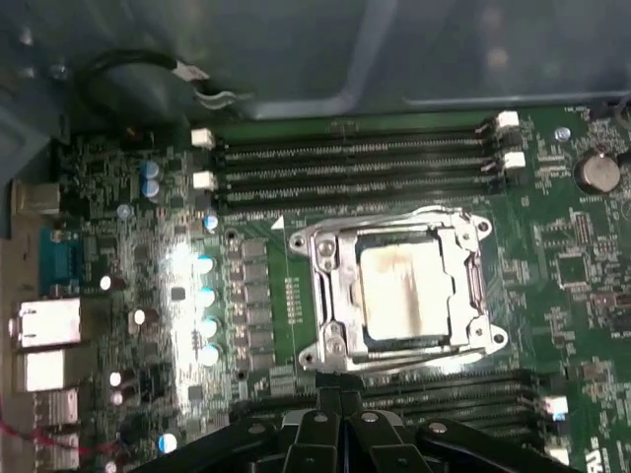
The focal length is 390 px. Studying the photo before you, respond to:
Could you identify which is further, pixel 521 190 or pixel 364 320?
pixel 521 190

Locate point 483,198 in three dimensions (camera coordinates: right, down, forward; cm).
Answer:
(8.8, -2.3, 20.3)

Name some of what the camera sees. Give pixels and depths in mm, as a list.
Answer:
- motherboard socket [330, 297]: 186 mm
- cpu [399, 297]: 186 mm

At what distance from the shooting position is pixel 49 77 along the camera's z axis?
5.53 inches

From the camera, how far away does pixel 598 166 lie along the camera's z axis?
0.666 ft

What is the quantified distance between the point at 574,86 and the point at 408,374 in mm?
167

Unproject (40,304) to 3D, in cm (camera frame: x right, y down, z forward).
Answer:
(-10.8, 2.5, 15.4)

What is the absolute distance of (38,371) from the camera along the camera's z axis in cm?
15.2

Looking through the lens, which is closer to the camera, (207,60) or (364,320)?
(207,60)

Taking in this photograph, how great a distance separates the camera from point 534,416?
0.595 ft

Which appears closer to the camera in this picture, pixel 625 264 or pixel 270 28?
pixel 270 28

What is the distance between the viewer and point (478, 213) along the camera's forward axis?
0.202 m

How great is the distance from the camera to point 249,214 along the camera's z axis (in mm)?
193

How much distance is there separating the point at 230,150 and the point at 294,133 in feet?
0.111

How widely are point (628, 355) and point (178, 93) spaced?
0.254 metres

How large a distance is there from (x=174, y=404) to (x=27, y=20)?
0.518 ft

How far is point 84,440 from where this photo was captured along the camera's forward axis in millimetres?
165

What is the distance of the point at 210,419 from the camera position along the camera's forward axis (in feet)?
0.592
